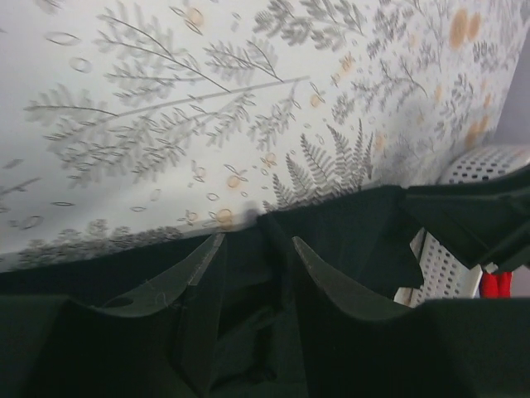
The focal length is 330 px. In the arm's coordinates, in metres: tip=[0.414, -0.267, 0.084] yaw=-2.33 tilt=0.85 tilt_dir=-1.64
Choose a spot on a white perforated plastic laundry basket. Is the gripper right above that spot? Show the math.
White perforated plastic laundry basket: pixel (489, 161)
Spot straight below the gripper: (183, 200)
Offset right in the picture: about 0.404 m
Offset up in the picture: about -0.031 m (as if seen from straight overhead; perspective puts the point's pixel above the landing spot)
Picture right, in the arm's axes = (cos(yaw), sin(yaw)) = (cos(-2.33), sin(-2.33)) = (-0.688, -0.725)
Picture up, in the arm's axes = (-sin(yaw), cos(yaw)) = (0.725, -0.688)
Move = offset right * picture right + offset up * picture up = 0.404 * (-0.688, -0.725) + (-0.031) * (0.725, -0.688) = (-0.300, -0.272) m
Goal = tip + move = (0.414, -0.267) + (-0.300, -0.272) = (0.114, -0.539) m
Distance to move = sqrt((-0.300)^2 + (-0.272)^2) = 0.405 m
Lined up (within 0.02 m)? 0.405 >= 0.02, so no
